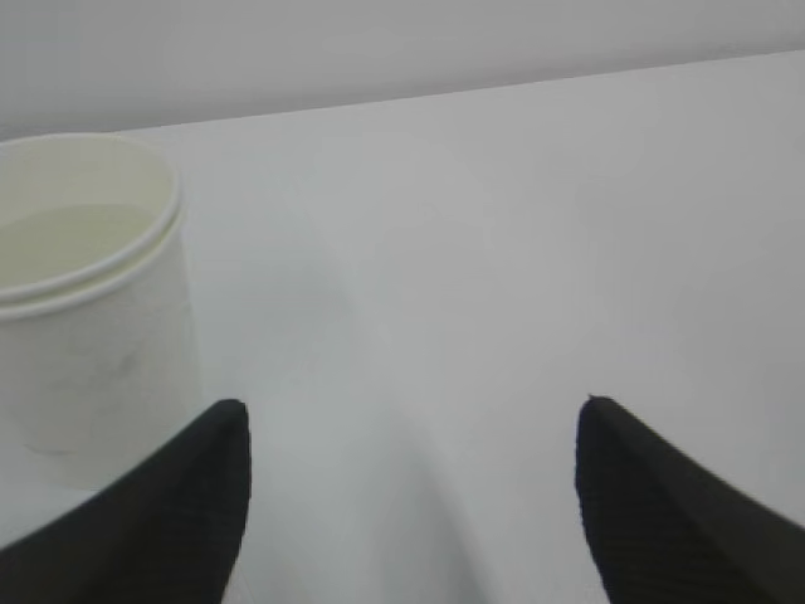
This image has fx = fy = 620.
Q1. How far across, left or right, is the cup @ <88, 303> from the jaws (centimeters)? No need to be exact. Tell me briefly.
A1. From here, 7 centimeters left.

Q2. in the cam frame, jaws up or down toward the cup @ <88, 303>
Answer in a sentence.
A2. Go up.

